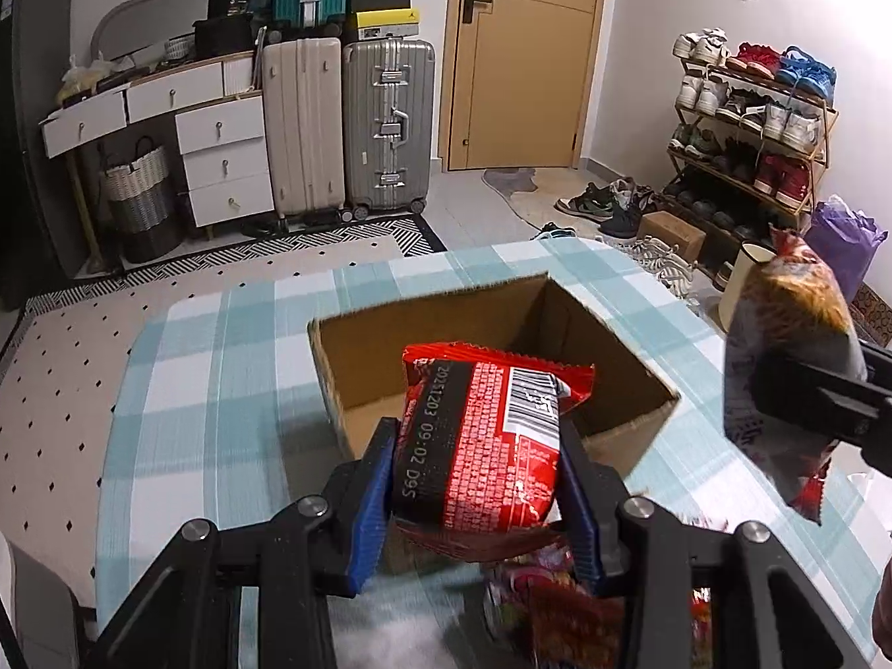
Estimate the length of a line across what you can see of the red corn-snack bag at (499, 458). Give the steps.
True size ~ 4.0 cm
Opposite edges: (399, 439), (556, 469)
Size in pixels = sqrt((556 - 399)**2 + (469 - 439)**2) = 160 px
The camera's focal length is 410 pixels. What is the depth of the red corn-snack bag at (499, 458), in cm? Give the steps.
Distance from the camera = focal length * true size / size in pixels = 410 * 4.0 / 160 = 10.2 cm
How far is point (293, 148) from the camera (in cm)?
159.0
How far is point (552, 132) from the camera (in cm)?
253.9
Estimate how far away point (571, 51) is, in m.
2.17
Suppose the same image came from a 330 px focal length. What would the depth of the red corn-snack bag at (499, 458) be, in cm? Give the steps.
Distance from the camera = focal length * true size / size in pixels = 330 * 4.0 / 160 = 8.2 cm
